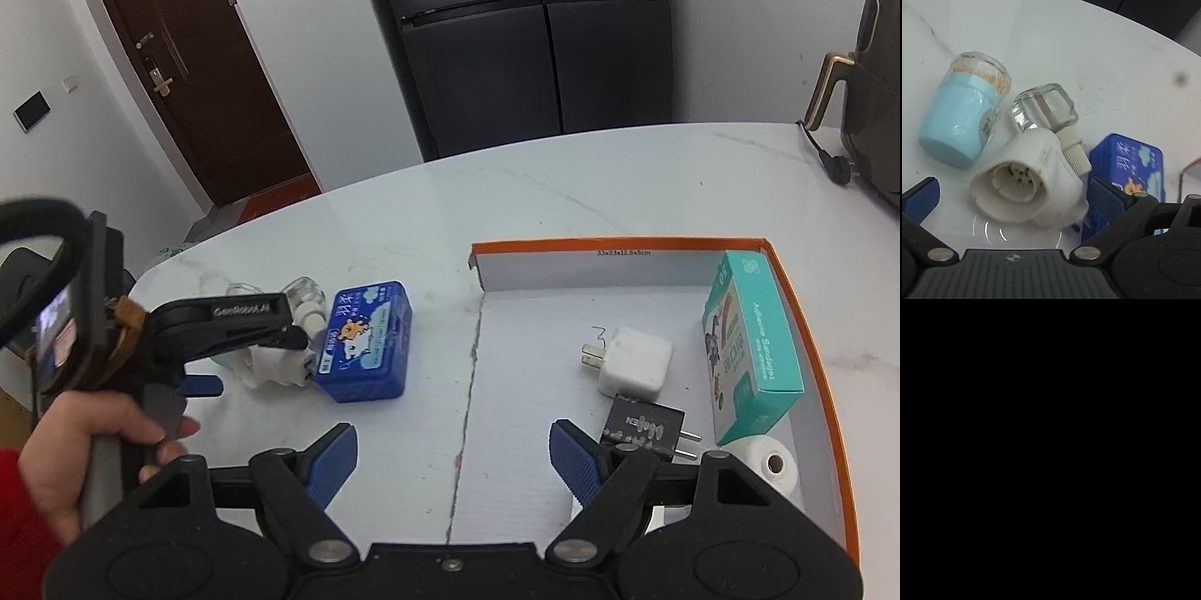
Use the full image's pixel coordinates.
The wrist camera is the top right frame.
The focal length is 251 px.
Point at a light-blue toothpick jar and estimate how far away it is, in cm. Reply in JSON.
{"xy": [962, 119], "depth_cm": 14.5}
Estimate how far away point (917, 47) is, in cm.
21.3
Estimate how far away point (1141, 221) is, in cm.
7.6
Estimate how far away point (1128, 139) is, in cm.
17.8
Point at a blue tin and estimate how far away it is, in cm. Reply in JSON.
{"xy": [1132, 166], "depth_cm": 16.8}
